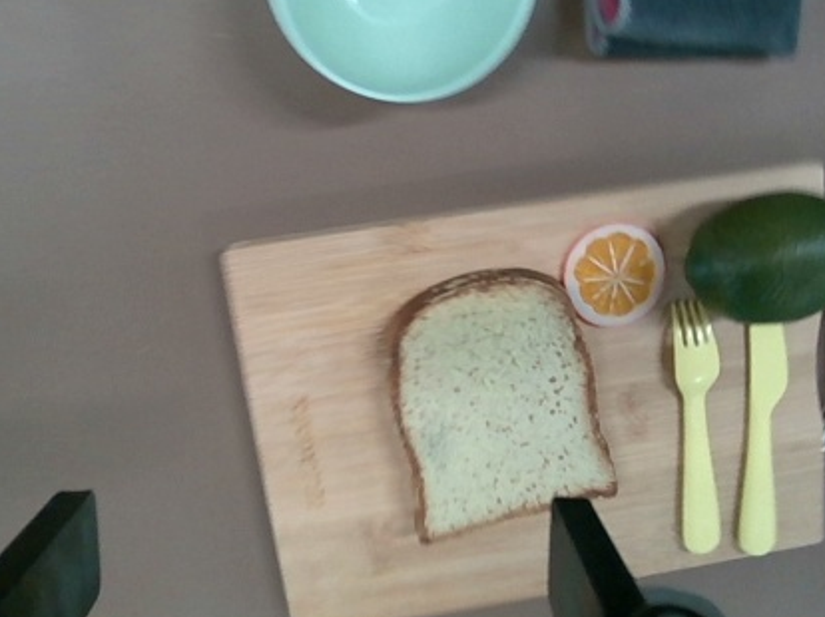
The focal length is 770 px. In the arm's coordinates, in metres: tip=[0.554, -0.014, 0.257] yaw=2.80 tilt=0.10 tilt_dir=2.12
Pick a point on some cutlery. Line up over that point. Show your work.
Cutlery: pixel (760, 446)
Where the gripper would land: (320, 267)
Offset right in the picture ≈ 0.251 m
Offset up in the picture ≈ -0.115 m
Picture right, in the arm's axes = (cos(yaw), sin(yaw)) = (cos(2.80), sin(2.80)) = (-0.942, 0.335)
Picture up, in the arm's axes = (-sin(yaw), cos(yaw)) = (-0.335, -0.942)
Move = offset right * picture right + offset up * picture up = 0.251 * (-0.942, 0.335) + (-0.115) * (-0.335, -0.942) = (-0.198, 0.192) m
Target = tip + move = (0.554, -0.014) + (-0.198, 0.192) = (0.356, 0.178) m
Length of the move = sqrt((-0.198)^2 + 0.192^2) = 0.276 m
Lined up to begin with (within 0.02 m)? 0.276 >= 0.02, so no
